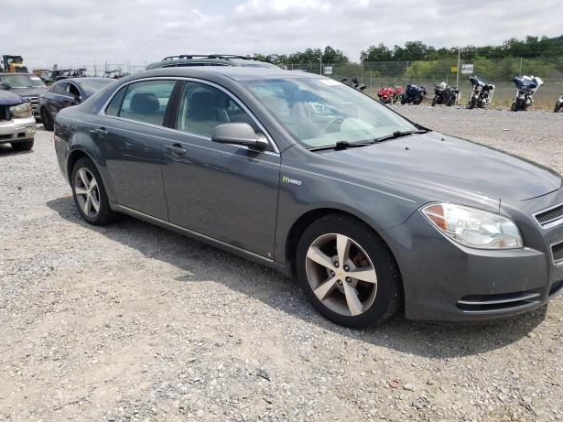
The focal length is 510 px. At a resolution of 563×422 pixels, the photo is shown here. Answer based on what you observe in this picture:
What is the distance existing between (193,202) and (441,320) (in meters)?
2.15

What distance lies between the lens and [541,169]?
3636 millimetres

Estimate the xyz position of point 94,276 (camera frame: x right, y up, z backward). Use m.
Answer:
(-1.53, -0.54, -4.19)

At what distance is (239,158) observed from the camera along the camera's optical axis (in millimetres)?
3775

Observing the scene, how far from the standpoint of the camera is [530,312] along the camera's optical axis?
353 cm

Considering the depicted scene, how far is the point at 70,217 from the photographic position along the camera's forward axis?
231 inches

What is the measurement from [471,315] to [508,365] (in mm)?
370

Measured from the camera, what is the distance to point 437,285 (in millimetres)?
2906

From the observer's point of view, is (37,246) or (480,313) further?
(37,246)

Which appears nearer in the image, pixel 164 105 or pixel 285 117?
pixel 285 117

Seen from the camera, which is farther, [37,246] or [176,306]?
[37,246]

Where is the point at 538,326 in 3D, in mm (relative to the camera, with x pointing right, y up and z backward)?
(1699, -762, -3368)

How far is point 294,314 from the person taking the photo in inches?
139

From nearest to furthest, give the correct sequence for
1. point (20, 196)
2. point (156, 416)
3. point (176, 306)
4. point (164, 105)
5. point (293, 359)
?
point (156, 416) < point (293, 359) < point (176, 306) < point (164, 105) < point (20, 196)

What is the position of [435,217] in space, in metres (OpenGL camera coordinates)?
(0.87, -0.04, -2.88)

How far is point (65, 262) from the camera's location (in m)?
4.50

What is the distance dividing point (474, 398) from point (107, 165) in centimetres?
384

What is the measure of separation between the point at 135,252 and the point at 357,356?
252 cm

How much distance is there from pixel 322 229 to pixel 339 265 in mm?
252

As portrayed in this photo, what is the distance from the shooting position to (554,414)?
2567mm

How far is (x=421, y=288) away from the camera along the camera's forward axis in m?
2.95

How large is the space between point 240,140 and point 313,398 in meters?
1.79

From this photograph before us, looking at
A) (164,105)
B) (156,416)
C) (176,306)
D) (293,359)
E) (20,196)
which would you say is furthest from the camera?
(20,196)
